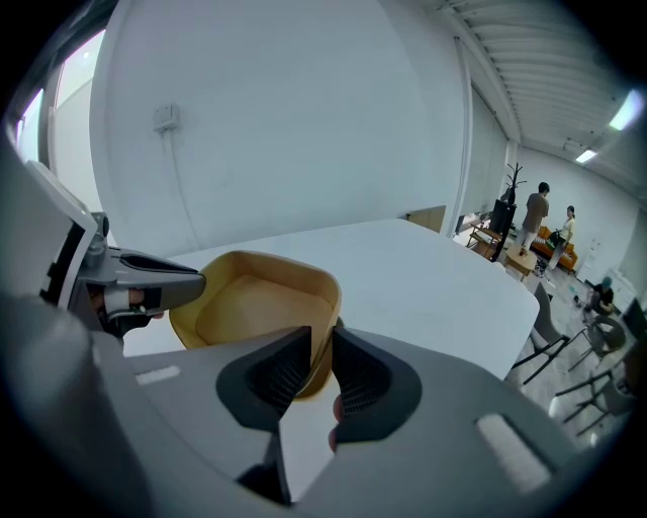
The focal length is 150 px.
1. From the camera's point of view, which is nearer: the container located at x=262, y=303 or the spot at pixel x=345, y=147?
container located at x=262, y=303
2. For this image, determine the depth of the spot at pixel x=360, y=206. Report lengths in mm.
728
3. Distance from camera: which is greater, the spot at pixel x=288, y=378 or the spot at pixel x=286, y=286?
spot at pixel x=286, y=286
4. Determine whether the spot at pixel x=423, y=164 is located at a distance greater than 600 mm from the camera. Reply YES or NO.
YES.
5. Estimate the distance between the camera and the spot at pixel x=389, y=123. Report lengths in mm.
588
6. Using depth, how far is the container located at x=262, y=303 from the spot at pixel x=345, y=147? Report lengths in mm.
672
